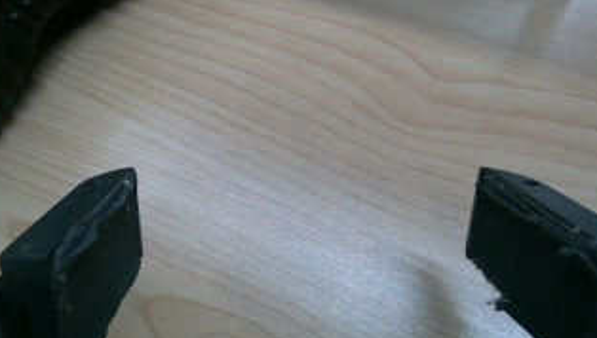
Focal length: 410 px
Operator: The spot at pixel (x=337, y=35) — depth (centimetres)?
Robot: 17.5 centimetres or so.
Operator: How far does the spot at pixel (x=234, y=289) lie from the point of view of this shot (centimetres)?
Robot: Around 12.1 centimetres.
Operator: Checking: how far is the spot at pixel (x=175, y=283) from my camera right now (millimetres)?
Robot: That's 122 millimetres.
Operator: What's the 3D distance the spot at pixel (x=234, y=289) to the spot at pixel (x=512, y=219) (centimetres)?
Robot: About 7.6 centimetres apart.
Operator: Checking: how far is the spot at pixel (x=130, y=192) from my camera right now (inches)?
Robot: Maybe 3.3 inches.
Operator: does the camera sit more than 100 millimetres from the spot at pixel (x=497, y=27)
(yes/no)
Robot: Yes.
